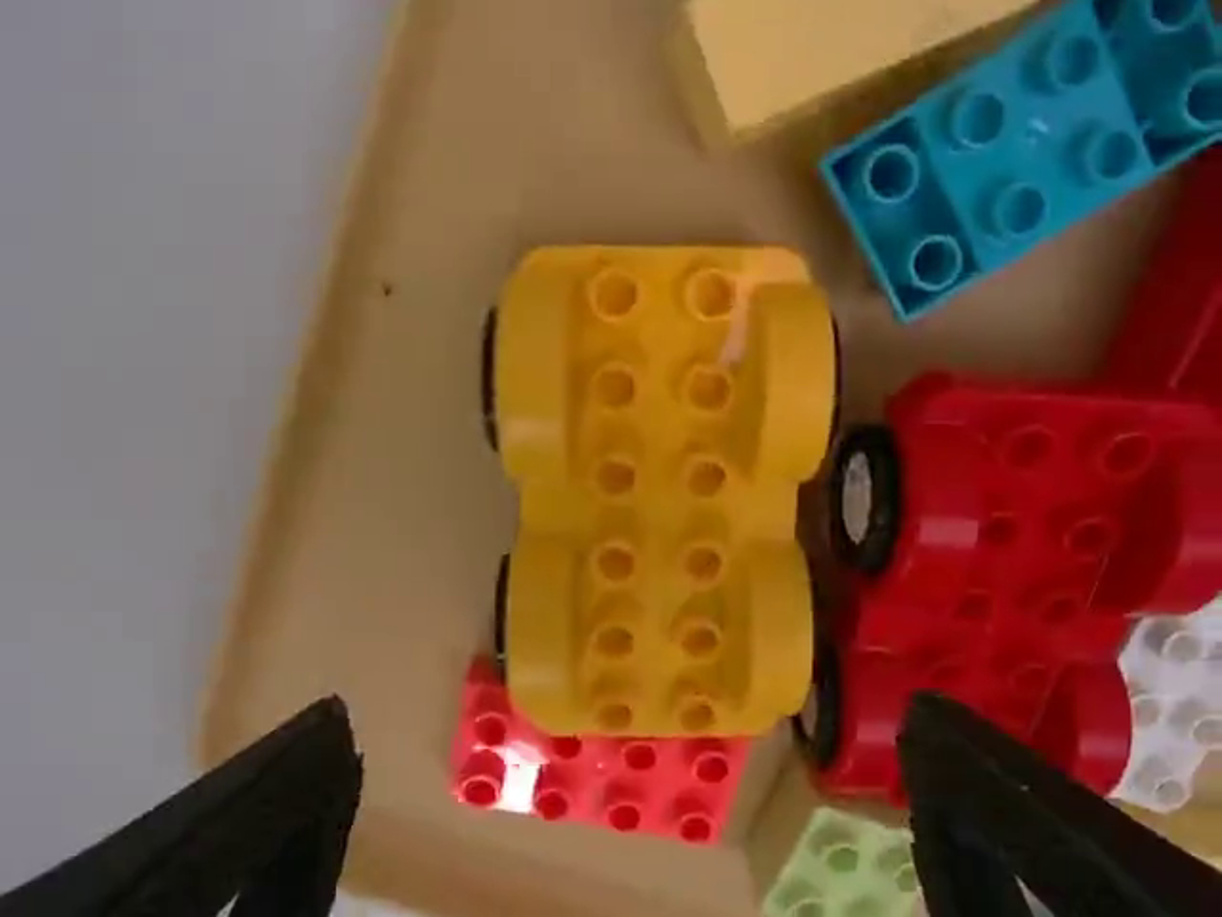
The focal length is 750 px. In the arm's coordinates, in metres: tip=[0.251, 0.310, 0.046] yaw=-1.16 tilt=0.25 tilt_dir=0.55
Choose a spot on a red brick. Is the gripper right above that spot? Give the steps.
Red brick: pixel (602, 774)
Where the gripper would land: (638, 595)
Error right in the image ≈ -0.009 m
Error up in the image ≈ -0.050 m
Image right, in the arm's axes = (cos(yaw), sin(yaw)) = (cos(-1.16), sin(-1.16)) = (0.399, -0.917)
Image up, in the arm's axes = (-sin(yaw), cos(yaw)) = (0.917, 0.399)
Move = error right × image right + error up × image up = -0.009 × (0.399, -0.917) + (-0.050) × (0.917, 0.399) = (-0.049, -0.012) m
New position = tip + move = (0.251, 0.310) + (-0.049, -0.012) = (0.202, 0.298) m
Length of the move = √((-0.049)² + (-0.012)²) = 0.050 m
Lined up (within 0.02 m)? 0.050 ≥ 0.02, so no
